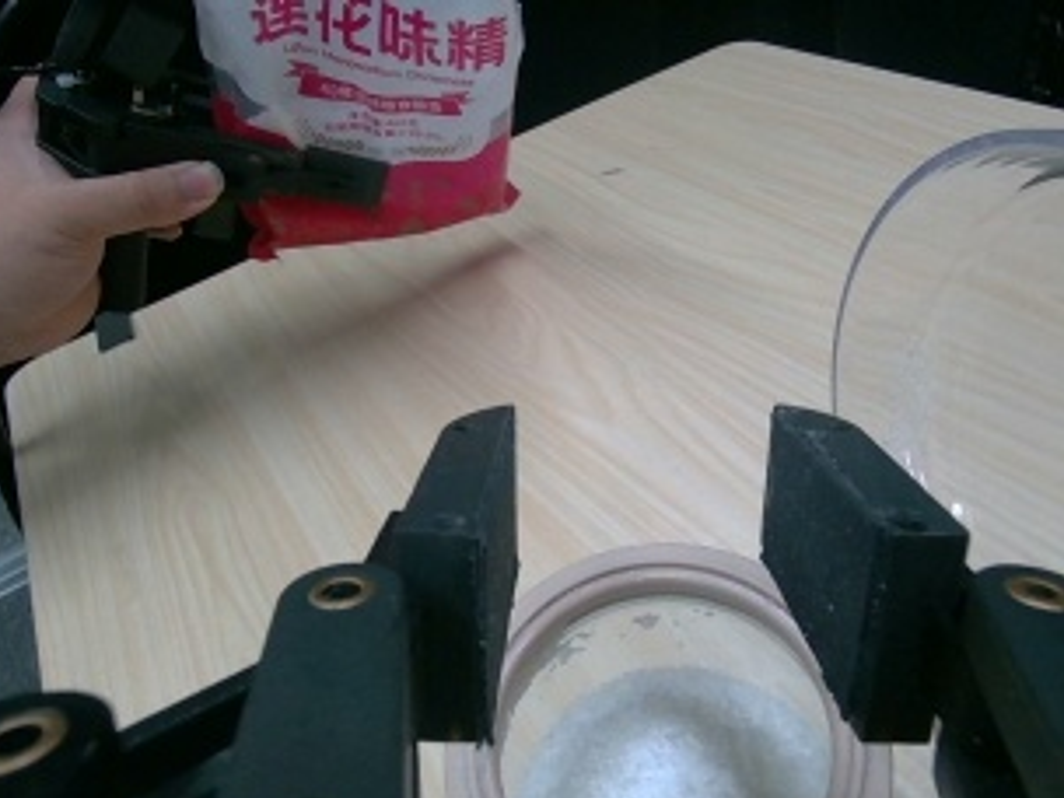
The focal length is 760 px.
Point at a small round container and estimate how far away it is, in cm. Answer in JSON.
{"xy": [673, 736], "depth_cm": 15.6}
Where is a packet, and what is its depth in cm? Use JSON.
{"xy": [372, 78], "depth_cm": 31.9}
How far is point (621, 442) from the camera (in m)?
0.317
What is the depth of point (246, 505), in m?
0.331
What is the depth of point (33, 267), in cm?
29.5
